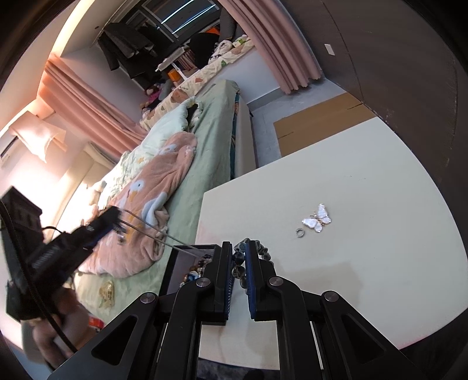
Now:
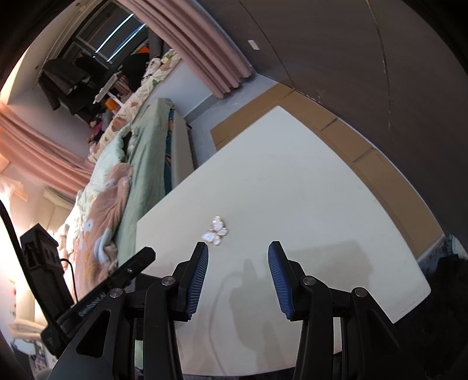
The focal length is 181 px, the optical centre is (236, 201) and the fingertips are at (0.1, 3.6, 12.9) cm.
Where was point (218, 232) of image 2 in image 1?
[321, 220]
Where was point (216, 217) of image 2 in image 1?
[320, 205]
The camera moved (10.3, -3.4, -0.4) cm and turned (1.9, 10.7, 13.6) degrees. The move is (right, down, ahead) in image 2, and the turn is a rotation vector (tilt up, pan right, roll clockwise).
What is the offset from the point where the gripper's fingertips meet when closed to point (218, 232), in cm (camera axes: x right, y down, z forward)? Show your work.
Same point in image 1: (321, 220)
Lens distortion: too large to triangulate
Estimated depth ≈ 25.3 cm
Right of the camera ≈ -2.6 cm
Down from the camera ≈ 4.5 cm
From the fingertips = (right, down, depth) - fingertips = (-2.6, 4.5, 25.3) - (0.1, 3.6, 12.9) = (-2.7, 0.9, 12.4) cm
Is that point where the fingertips would close? no
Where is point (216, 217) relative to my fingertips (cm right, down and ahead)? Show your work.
Same point in image 1: (320, 205)
Lens distortion: too large to triangulate
Estimated depth ≈ 25.8 cm
Right of the camera = (x - centre x) * depth / focal length = (216 - 236) * 25.8 / 181 = -2.9 cm
Down from the camera = (y - centre y) * depth / focal length = (217 - 201) * 25.8 / 181 = 2.3 cm
From the fingertips = (right, down, depth) - fingertips = (-2.9, 2.3, 25.8) - (0.1, 3.6, 12.9) = (-3.0, -1.3, 12.9) cm
Is that point where the fingertips would close? no
